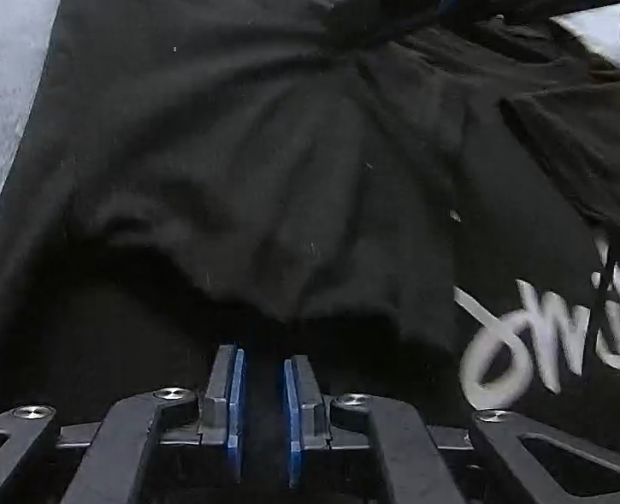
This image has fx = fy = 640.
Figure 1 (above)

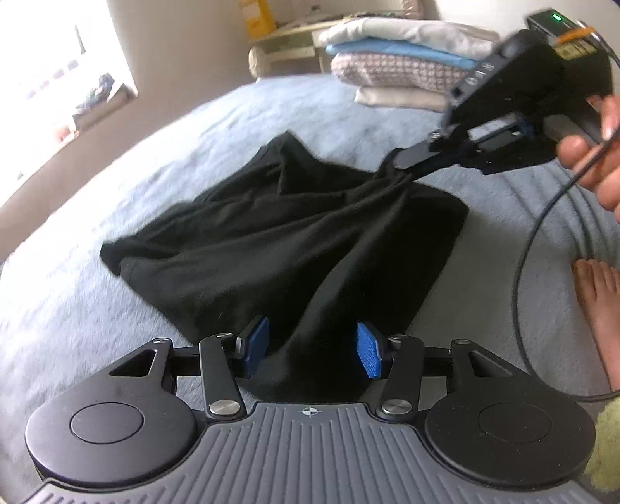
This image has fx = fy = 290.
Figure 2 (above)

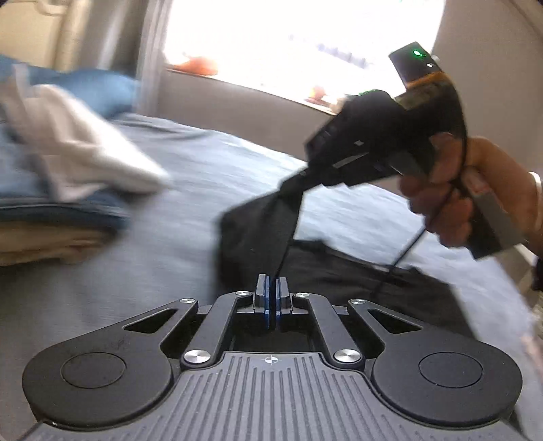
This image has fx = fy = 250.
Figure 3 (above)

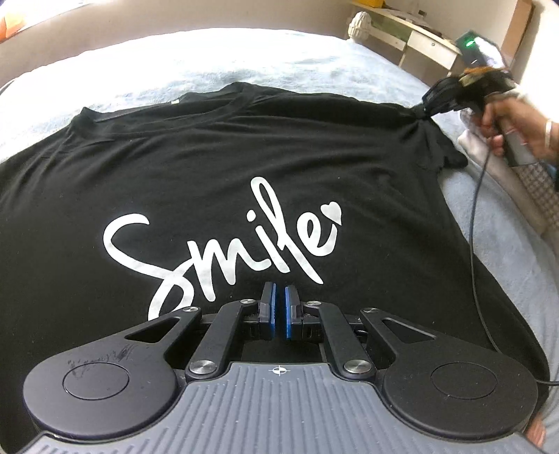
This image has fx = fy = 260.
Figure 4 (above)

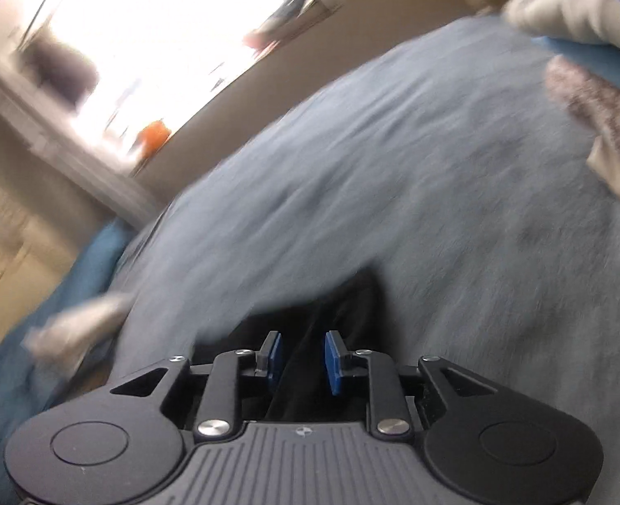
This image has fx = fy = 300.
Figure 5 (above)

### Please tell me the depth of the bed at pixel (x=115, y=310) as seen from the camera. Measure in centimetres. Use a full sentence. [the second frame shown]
The bed at pixel (x=115, y=310) lies at roughly 23.6 centimeters from the camera.

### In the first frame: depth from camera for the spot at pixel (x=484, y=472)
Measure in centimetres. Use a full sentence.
Along the camera's viewing axis, the spot at pixel (x=484, y=472) is 9.0 centimeters out.

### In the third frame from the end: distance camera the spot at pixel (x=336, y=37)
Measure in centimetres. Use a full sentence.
The z-distance from the camera to the spot at pixel (x=336, y=37) is 143.7 centimeters.

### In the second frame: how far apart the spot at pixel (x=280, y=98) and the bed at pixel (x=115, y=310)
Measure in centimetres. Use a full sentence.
Between the spot at pixel (x=280, y=98) and the bed at pixel (x=115, y=310), the distance is 54.8 centimeters.

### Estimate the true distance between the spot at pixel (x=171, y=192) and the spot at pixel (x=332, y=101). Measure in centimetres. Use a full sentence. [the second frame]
Between the spot at pixel (x=171, y=192) and the spot at pixel (x=332, y=101), the distance is 33.0 centimeters.

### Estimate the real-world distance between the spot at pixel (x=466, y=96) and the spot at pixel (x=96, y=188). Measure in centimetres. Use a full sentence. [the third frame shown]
Measured point to point, the spot at pixel (x=466, y=96) and the spot at pixel (x=96, y=188) are 168.4 centimeters apart.

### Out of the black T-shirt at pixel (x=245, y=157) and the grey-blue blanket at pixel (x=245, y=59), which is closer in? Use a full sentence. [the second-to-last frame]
When the black T-shirt at pixel (x=245, y=157) and the grey-blue blanket at pixel (x=245, y=59) are compared by distance to the camera, the closer is the black T-shirt.

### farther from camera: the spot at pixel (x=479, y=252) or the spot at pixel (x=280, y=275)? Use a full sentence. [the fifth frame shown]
Ranking the spot at pixel (x=479, y=252) and the spot at pixel (x=280, y=275) by depth, the farther comes out as the spot at pixel (x=280, y=275).

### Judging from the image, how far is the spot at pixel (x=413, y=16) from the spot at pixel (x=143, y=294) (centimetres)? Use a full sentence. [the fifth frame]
Taking depth into account, the spot at pixel (x=413, y=16) and the spot at pixel (x=143, y=294) are 133.4 centimeters apart.

